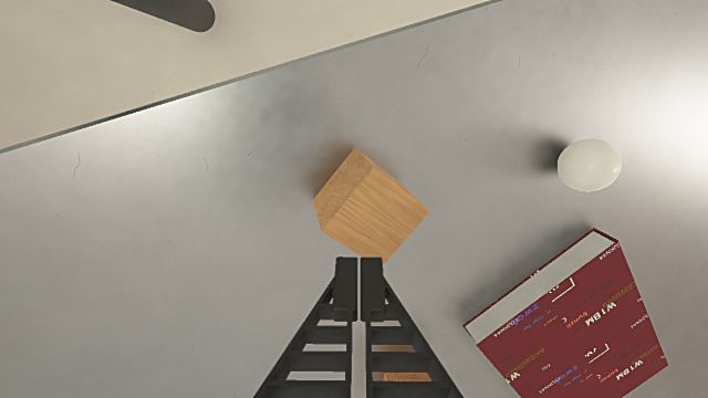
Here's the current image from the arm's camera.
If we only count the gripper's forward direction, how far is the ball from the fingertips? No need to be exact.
Close to 110 mm.
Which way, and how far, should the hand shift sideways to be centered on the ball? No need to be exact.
For the ball: 162 mm to the right.
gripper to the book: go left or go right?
Right!
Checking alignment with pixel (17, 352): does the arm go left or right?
Left, no doubt.
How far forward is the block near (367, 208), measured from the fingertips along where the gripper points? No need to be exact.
The block near (367, 208) is 57 mm ahead.
